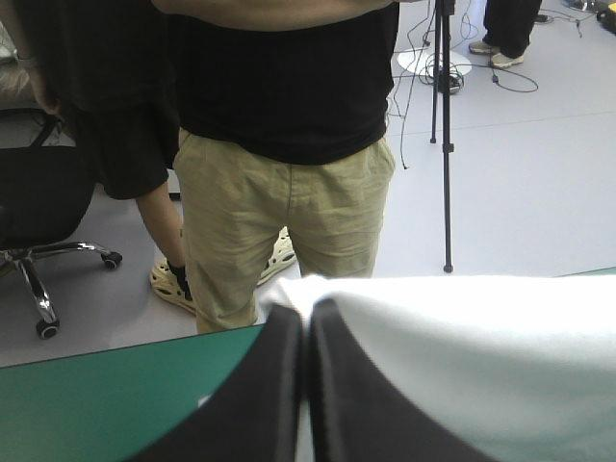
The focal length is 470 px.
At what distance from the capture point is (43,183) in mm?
1352

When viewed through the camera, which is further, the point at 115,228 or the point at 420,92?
the point at 420,92

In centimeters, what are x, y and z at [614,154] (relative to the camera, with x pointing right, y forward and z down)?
(148.8, 230.8, -25.4)

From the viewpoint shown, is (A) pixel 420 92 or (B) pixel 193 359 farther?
(A) pixel 420 92

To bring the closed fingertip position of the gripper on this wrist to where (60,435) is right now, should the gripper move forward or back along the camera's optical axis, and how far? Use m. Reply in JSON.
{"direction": "forward", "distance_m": 0.326}

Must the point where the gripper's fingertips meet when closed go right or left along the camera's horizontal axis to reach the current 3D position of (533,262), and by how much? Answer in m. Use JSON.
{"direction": "right", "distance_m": 0.829}

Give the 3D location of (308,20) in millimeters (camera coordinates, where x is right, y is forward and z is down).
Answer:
(5, 506, -198)

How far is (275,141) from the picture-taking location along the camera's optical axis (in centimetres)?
63.1

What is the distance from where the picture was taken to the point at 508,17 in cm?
300.4

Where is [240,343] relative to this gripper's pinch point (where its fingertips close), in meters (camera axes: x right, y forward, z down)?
(-0.072, 0.405, 0.118)

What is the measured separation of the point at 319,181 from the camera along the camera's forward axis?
69.5cm

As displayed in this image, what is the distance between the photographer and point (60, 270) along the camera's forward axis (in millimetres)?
1706

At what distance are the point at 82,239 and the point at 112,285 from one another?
29.4cm

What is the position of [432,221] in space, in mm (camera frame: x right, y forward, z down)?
(515, 1910, 58)

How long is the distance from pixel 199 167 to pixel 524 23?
9.737 ft

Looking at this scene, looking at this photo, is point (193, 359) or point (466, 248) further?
point (466, 248)

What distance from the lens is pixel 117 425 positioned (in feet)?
1.49

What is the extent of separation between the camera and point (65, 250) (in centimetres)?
168.0

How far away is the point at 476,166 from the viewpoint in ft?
7.29

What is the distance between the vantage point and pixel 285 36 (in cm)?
53.7

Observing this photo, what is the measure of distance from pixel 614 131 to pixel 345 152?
7.906 feet

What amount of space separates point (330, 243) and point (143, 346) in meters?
0.35

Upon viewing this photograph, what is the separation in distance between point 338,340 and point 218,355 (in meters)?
0.45

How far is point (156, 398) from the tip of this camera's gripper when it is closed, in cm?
41.5

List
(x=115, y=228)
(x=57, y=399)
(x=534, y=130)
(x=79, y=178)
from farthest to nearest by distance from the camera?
(x=534, y=130)
(x=115, y=228)
(x=79, y=178)
(x=57, y=399)

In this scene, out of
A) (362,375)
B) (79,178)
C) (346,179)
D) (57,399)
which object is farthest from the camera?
(79,178)

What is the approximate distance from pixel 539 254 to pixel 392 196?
0.60 m
